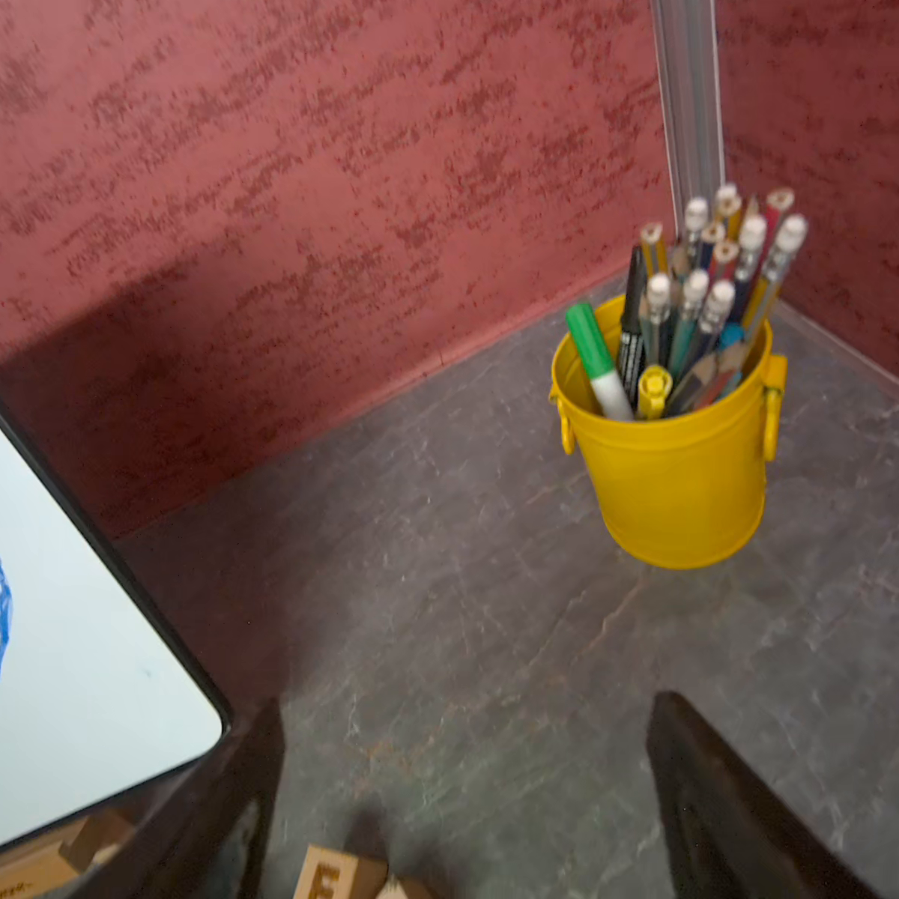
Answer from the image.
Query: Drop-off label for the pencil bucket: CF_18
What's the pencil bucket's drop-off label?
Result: The pencil bucket's drop-off label is CF_18.
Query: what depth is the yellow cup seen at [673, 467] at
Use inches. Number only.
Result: 8.9
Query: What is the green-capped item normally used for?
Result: It is a marker, normally used for writing or drawing.
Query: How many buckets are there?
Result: Just one
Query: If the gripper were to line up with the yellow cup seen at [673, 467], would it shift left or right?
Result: right
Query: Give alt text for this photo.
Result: A yellow bucket of pencils and markers stands on a grey marbled surface by a red wall, with part of a whiteboard at the left.
